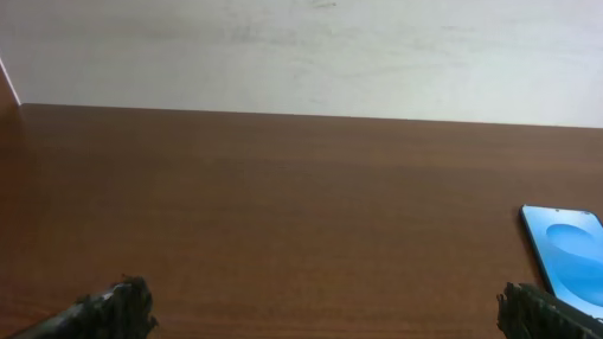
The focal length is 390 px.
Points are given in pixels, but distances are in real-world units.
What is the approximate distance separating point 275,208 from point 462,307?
21.1cm

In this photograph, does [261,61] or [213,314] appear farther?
[261,61]

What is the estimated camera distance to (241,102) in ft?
2.113

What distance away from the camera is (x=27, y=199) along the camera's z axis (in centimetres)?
44.9

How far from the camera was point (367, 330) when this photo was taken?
11.32 inches

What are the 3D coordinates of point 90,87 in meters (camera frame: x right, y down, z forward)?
(-0.351, -0.138, 0.668)

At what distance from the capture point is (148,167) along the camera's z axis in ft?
1.645

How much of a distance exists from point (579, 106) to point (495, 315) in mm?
450

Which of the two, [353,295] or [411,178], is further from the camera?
[411,178]

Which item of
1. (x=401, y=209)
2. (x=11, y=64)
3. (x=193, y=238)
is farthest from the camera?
(x=11, y=64)

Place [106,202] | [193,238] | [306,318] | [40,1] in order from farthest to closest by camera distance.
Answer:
[40,1] → [106,202] → [193,238] → [306,318]

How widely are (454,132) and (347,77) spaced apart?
0.185m

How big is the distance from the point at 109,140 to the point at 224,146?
0.168 metres

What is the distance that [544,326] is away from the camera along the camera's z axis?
7.9cm

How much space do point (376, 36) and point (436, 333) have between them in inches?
16.67

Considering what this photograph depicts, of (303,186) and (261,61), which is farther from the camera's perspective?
(261,61)

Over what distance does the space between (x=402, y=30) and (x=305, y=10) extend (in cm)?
14.4

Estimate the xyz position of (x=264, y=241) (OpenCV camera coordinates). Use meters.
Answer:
(-0.035, 0.069, 0.377)

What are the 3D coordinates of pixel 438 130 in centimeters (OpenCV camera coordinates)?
(21.3, -6.0, 58.0)

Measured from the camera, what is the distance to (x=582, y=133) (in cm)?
56.8

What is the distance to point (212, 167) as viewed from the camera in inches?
19.60

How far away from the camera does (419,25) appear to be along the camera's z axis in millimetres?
541

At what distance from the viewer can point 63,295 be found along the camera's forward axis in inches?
12.94
